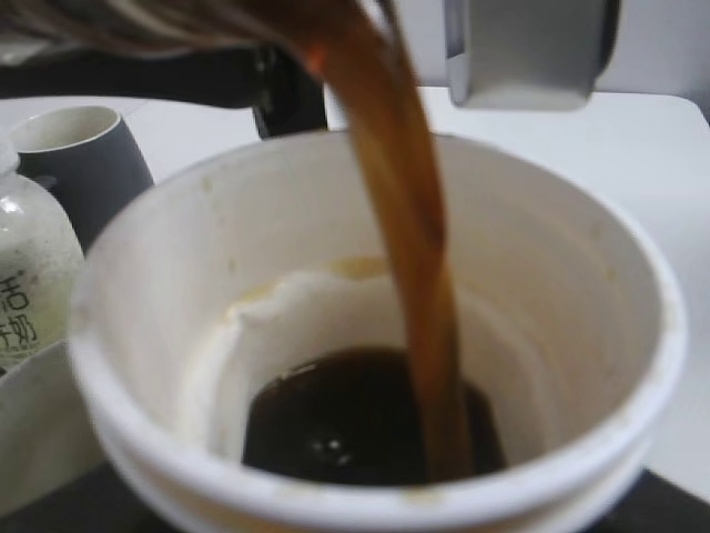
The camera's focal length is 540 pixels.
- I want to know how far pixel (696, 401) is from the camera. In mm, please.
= 267
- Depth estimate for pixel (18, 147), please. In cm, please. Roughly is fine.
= 38
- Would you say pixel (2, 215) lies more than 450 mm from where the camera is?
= nope
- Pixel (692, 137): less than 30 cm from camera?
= nope
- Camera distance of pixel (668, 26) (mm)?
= 525
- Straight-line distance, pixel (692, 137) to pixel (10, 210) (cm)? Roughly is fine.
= 51
